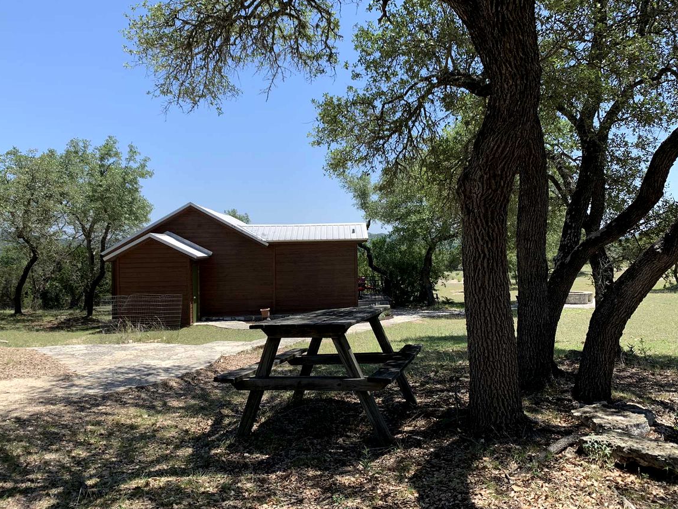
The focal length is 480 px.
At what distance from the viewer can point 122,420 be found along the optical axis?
5555mm

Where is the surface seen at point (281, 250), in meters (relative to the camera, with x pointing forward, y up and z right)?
(21.07, 0.20, -2.54)

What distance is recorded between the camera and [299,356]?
5981 mm

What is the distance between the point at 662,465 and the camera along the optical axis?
318cm

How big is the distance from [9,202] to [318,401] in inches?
780

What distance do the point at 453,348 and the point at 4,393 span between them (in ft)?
27.0

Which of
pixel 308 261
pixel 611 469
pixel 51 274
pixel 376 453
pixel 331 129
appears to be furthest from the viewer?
pixel 51 274

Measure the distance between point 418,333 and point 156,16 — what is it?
11063 mm

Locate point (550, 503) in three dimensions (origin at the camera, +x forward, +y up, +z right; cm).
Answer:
(299, -153, 130)

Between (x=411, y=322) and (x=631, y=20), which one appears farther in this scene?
(x=411, y=322)

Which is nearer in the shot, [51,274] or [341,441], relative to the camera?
[341,441]

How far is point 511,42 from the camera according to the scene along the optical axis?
3.83 meters

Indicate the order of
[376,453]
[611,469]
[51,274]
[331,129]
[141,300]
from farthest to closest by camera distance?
[51,274] > [141,300] > [331,129] > [376,453] > [611,469]

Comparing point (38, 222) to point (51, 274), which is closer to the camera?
point (38, 222)

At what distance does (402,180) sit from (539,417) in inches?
233

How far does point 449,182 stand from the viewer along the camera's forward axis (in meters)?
8.33

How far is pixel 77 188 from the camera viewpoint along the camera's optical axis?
21.9 metres

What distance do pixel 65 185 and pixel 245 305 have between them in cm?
984

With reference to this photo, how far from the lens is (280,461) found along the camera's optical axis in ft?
13.3

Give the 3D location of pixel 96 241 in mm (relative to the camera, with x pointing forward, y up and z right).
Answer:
(26131, 739, -13361)

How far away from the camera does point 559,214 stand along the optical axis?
564 inches

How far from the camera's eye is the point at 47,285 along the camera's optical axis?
28926 millimetres

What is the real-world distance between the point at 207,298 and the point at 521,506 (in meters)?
18.8
